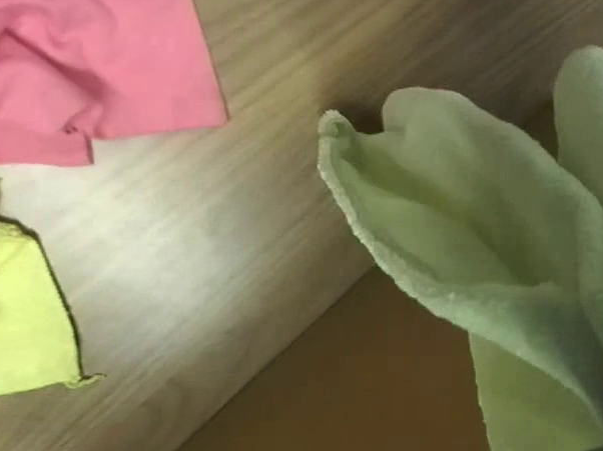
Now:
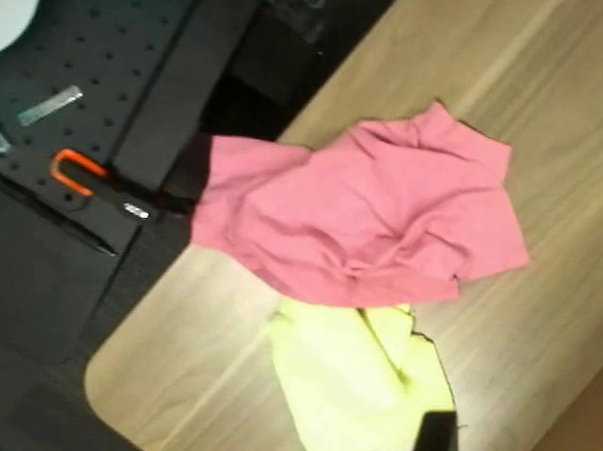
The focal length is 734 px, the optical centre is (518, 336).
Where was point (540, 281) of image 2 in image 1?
[244, 155]
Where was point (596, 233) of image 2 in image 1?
[346, 90]
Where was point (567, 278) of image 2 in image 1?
[292, 157]
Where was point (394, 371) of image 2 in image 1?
out of view
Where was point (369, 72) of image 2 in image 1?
out of view
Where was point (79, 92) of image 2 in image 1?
out of view
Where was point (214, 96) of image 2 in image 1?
out of view
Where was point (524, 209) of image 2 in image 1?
[220, 24]
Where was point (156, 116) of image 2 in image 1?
out of view
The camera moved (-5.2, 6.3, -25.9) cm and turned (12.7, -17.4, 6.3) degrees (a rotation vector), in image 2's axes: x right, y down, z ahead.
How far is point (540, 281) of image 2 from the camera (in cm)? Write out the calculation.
Match in image 1: (244, 155)
Lens distortion: small
With the camera's turn undone = (244, 155) rotated by (-12.7, 17.4, -6.3) degrees = (475, 345)
Disparity in x = 475 − 540 = -65 px
Pixels from centre = 475 − 518 = -43 px
Depth = (focal length × move right − pixels from centre × move ahead) / disparity = (734 × (-5.2) − (-43) × (-25.9)) / (-65) = (-3816.8 − 1113.7) / (-65) = -4930.5 / (-65) = 75.9 cm
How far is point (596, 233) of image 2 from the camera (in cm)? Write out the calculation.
Match in image 1: (346, 90)
Lens distortion: small
With the camera's turn undone = (346, 90) rotated by (-12.7, 17.4, -6.3) degrees = (560, 273)
Disparity in y = 273 − 233 = 40 px
Pixels from centre = 273 − 336 = -63 px
Depth = (focal length × move down − pixels from centre × move ahead) / disparity = (734 × 6.3 − (-63) × (-25.9)) / 40 = (4624.2 − 1631.7) / 40 = 2992.5 / 40 = 74.8 cm
